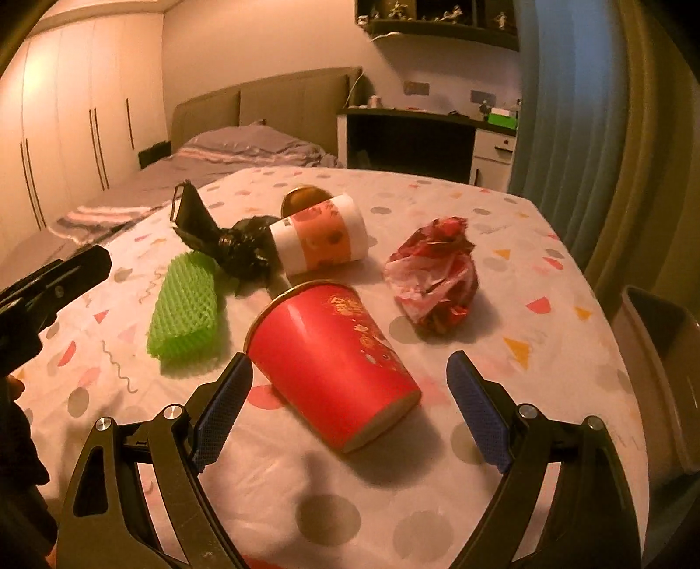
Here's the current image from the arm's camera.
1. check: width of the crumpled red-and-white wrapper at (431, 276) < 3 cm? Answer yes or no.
no
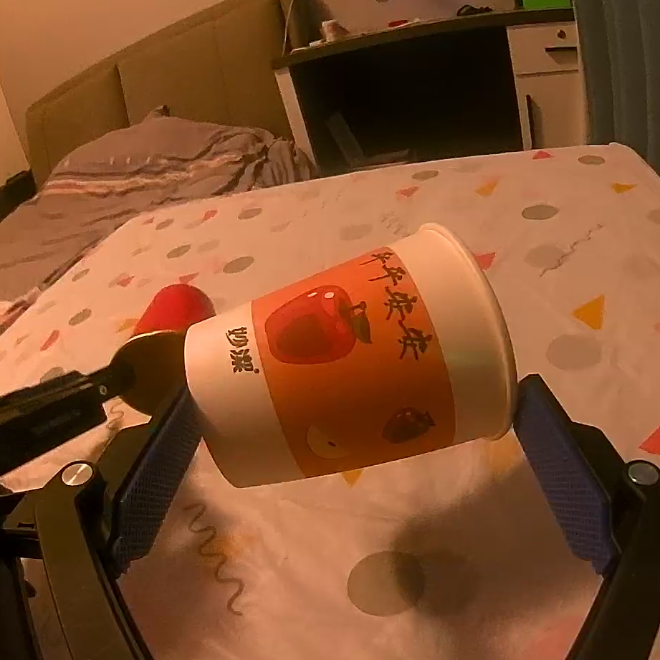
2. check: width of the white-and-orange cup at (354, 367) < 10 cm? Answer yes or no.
yes
